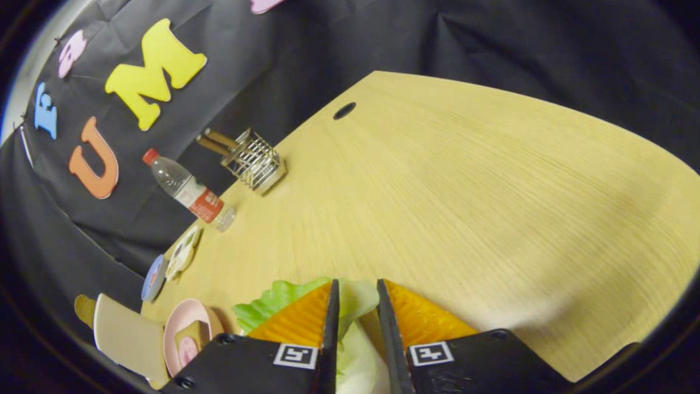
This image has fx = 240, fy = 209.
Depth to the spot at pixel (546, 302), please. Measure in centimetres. 8.1cm
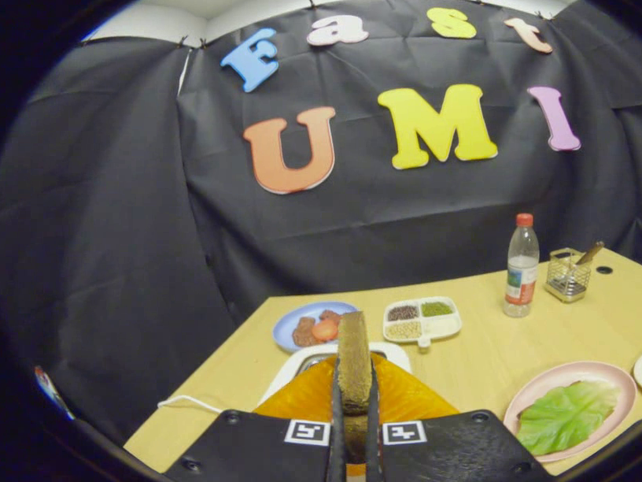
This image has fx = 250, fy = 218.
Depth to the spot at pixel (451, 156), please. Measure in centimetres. 68.9cm
